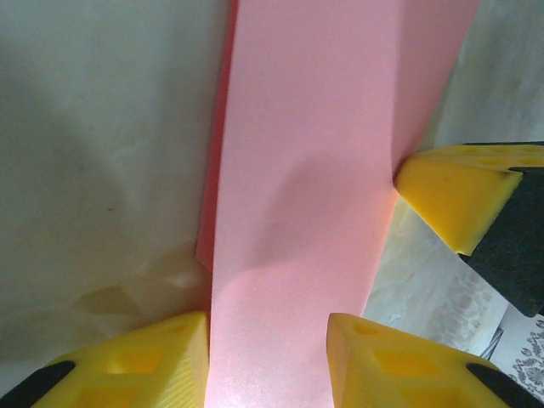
(1) If the hand keeps moving straight where it points, how far until the fingertips are level with the sheet seen at (x=306, y=170)? Use a full sentence.
Solution: The approach-axis offset between the TCP and the sheet seen at (x=306, y=170) is 2.7 cm.
(2) need to line the fingers up with the sheet seen at (x=306, y=170), which way, left or right? Use a full sentence.
Solution: To center on the sheet seen at (x=306, y=170), the arm must translate right.
(3) How should the TCP move vertically in its camera image, up or down, to point straight at the sheet seen at (x=306, y=170)? Use a full sentence.
Solution: To be aimed dead at the sheet seen at (x=306, y=170), I should move in my camera view up.
